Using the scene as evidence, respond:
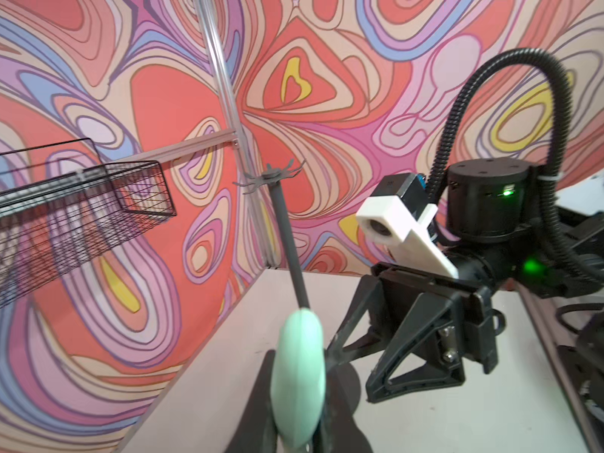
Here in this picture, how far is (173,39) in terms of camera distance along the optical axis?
62.1 centimetres

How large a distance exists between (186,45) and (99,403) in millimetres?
794

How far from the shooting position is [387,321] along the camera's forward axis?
247mm

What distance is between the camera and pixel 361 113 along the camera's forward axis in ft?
2.112

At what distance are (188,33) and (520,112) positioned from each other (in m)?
0.802

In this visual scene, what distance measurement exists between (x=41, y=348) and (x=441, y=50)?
0.899 meters

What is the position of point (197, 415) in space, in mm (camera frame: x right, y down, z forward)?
(-210, 353, 501)

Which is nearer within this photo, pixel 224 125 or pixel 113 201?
pixel 113 201

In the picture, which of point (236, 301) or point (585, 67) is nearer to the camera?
point (585, 67)

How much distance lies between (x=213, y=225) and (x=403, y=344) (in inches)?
26.03

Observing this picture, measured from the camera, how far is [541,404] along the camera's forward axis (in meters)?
0.421

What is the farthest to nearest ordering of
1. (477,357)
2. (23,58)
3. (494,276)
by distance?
(23,58) > (494,276) > (477,357)

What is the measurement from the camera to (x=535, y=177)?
0.736 feet

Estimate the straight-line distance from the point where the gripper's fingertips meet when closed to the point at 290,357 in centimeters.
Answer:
3.4

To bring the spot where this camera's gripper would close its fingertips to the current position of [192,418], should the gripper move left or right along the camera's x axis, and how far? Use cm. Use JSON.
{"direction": "left", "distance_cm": 21.5}

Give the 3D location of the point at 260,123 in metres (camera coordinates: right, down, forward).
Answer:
(-0.129, -0.296, 0.770)

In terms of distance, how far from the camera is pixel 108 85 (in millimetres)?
494

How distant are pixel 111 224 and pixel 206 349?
0.361 metres

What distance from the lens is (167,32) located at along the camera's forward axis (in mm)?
605

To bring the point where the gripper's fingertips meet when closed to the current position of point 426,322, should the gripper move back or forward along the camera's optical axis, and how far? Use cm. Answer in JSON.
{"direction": "forward", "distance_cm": 8.9}

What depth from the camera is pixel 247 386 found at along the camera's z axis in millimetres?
536

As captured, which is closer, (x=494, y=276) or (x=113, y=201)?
(x=494, y=276)

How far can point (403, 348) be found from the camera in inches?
7.19

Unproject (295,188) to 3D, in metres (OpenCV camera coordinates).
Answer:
(-0.023, -0.117, 0.821)

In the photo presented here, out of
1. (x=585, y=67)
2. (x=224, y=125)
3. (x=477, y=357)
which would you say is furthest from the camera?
(x=224, y=125)

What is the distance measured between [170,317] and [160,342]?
2.17 inches

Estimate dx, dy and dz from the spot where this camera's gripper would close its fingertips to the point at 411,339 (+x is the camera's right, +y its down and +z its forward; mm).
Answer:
(80, 25, 86)
